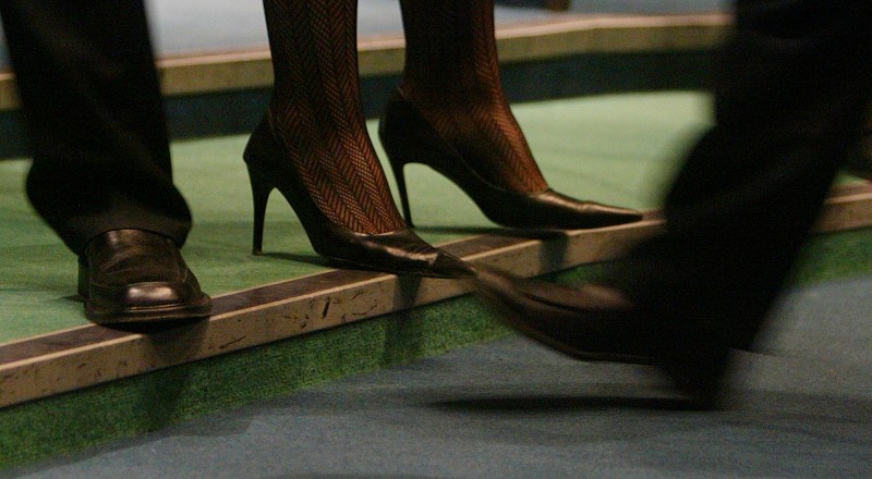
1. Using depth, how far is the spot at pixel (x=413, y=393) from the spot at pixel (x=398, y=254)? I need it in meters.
0.14
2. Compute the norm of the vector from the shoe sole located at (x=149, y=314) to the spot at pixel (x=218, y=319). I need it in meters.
0.08
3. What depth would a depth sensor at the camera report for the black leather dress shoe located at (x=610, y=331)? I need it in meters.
1.82
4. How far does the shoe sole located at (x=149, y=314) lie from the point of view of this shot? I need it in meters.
1.77
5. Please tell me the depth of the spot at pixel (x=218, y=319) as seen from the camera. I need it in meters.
1.83
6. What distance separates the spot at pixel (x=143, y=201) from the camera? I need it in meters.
1.89
